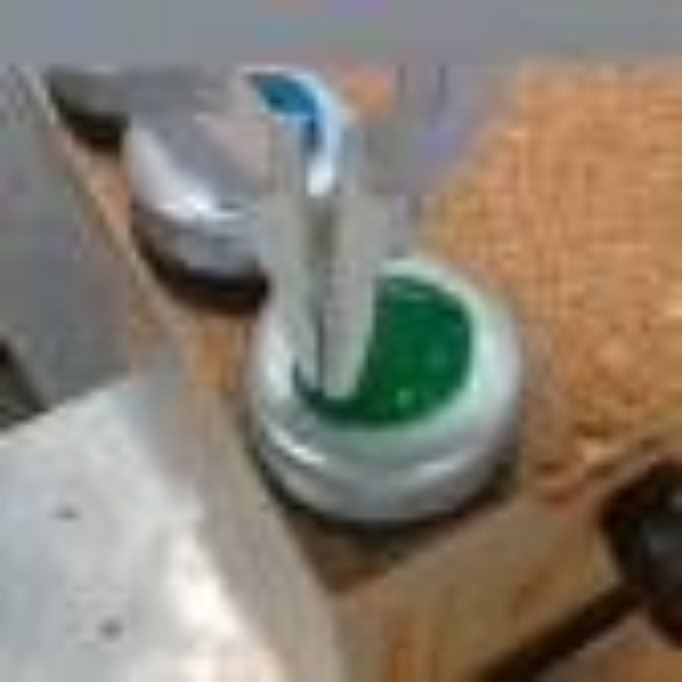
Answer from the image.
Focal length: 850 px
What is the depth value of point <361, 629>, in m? Roughly 0.229 m from the viewpoint.
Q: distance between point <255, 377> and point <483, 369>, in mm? Around 52 mm.
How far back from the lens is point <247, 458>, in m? The depth is 0.221 m.
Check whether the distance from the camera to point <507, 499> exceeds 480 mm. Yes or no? no
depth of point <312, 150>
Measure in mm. Approximately 228 mm.
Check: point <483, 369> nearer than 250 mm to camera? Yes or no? yes
